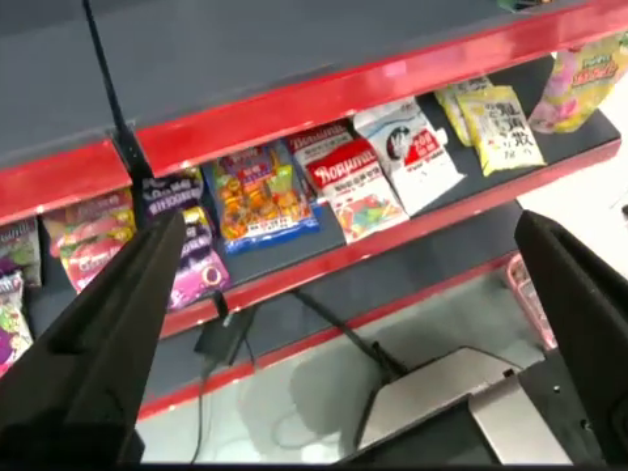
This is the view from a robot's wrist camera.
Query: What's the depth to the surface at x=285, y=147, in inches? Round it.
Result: 29 inches
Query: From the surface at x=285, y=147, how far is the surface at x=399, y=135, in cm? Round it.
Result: 20 centimetres
